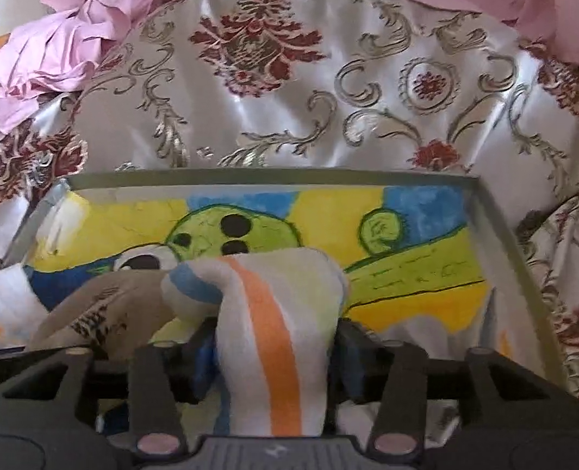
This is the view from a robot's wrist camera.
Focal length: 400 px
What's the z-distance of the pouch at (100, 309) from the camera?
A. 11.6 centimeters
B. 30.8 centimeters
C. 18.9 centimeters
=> C
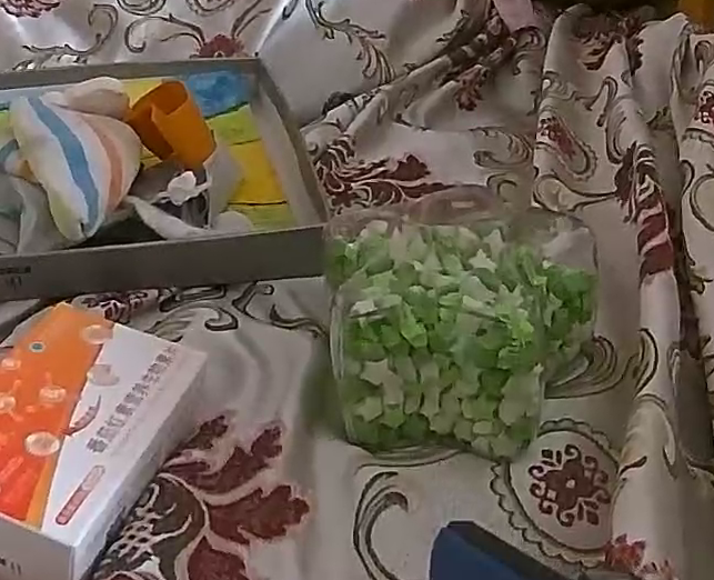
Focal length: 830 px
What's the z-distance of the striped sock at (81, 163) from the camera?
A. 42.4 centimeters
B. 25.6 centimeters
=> A
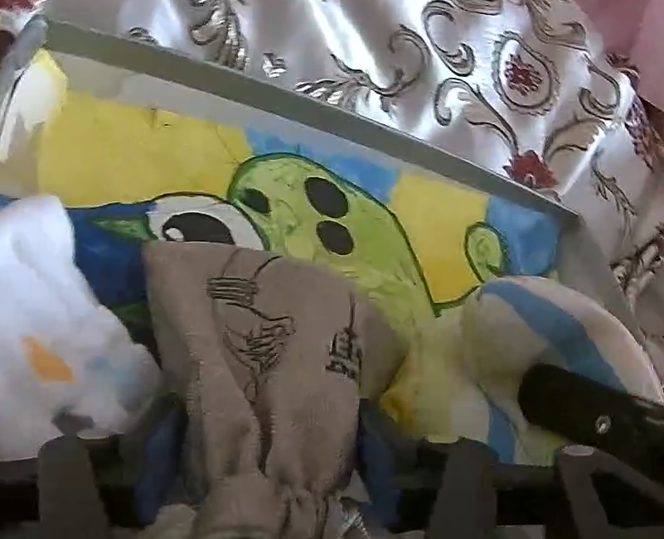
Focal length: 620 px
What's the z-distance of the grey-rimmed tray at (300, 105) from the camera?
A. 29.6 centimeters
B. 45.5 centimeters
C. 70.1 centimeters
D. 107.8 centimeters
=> A
